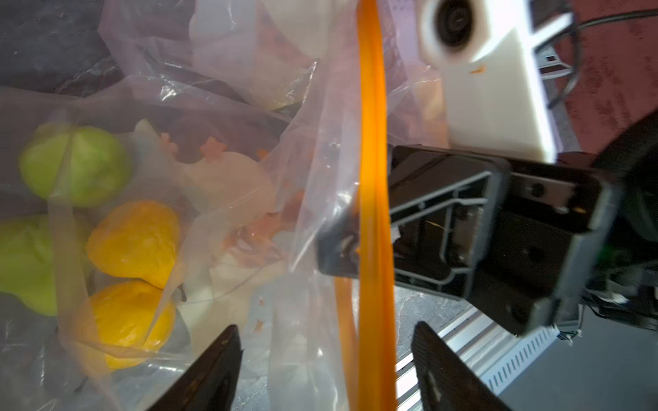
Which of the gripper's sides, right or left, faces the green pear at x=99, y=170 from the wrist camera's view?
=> left
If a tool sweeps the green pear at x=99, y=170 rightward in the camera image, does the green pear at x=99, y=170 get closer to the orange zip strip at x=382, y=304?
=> yes
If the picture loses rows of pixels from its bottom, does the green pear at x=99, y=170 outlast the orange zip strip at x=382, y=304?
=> yes
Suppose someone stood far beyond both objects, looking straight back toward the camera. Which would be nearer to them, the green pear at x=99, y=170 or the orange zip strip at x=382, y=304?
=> the green pear
